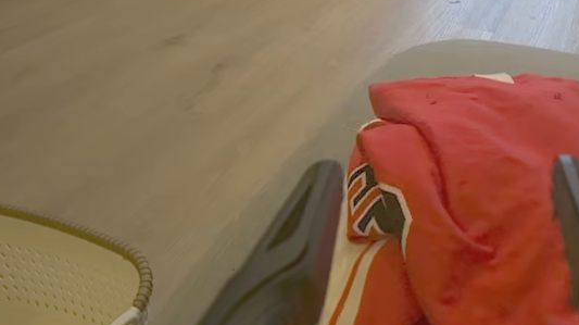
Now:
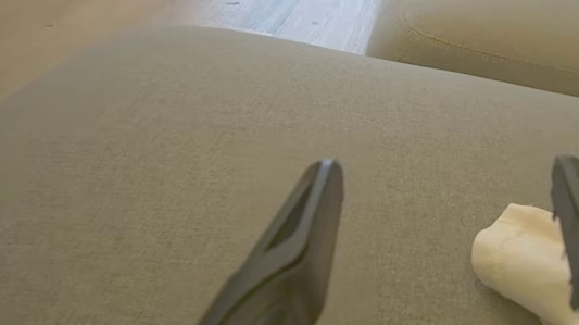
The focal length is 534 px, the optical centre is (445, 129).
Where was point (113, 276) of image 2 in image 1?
out of view
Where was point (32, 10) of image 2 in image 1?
[291, 15]
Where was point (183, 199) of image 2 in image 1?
hidden
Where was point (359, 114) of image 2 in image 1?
out of view
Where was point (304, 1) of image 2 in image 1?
out of view
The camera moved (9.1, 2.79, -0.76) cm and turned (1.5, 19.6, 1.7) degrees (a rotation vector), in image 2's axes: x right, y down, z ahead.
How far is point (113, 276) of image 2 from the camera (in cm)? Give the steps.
Match in image 1: out of view, so can't triangulate
Estimated depth ≈ 23.1 cm
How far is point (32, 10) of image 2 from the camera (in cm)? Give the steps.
Match in image 1: (291, 15)
Lens distortion: too large to triangulate
Estimated depth ≈ 117.2 cm
